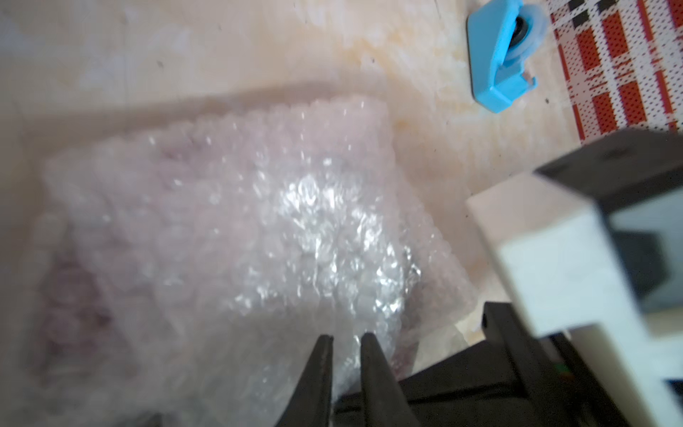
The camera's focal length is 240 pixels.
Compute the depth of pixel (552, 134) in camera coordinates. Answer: about 35.6cm
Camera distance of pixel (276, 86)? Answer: about 13.5cm
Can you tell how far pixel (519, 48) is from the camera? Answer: about 23.3cm
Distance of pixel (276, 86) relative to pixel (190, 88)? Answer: about 4.3cm
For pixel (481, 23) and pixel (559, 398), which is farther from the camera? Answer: pixel (481, 23)
